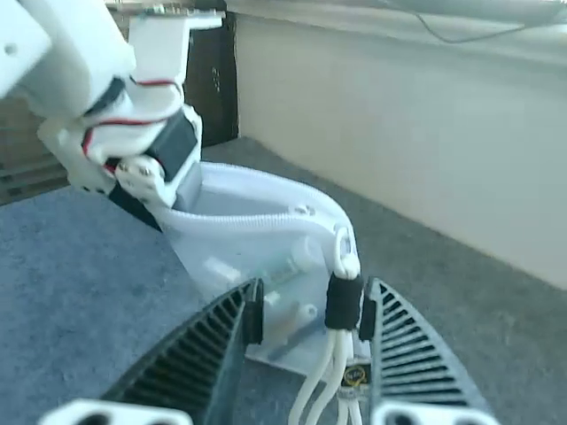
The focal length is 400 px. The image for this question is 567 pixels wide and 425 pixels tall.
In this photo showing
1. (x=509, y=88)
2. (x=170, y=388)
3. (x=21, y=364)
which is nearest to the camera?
(x=170, y=388)

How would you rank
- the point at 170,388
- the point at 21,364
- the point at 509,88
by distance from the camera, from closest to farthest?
the point at 170,388 → the point at 21,364 → the point at 509,88

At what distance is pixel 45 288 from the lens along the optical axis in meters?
0.424

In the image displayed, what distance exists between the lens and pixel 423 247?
540mm

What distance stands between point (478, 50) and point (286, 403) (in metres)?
0.416

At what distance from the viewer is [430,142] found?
53.6 cm

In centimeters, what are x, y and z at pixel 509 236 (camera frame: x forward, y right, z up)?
(50.2, 26.9, -3.0)

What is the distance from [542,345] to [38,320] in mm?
494

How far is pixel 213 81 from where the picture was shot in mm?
764

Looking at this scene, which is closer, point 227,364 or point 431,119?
point 227,364

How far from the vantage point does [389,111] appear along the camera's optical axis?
1.855 ft

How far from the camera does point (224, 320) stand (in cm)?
10.7

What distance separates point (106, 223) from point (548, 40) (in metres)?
0.549

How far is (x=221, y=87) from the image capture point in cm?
77.9

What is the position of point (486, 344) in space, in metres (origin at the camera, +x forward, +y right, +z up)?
(0.396, 0.189, -0.130)

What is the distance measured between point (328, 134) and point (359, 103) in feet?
0.276

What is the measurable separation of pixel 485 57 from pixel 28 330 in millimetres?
546

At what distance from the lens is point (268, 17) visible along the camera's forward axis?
0.654m

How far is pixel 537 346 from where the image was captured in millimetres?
398

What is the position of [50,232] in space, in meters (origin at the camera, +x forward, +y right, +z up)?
(0.511, -0.310, -0.025)

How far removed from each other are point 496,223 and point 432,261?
0.304 feet

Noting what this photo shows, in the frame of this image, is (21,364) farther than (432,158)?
No

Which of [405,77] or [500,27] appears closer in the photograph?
[500,27]
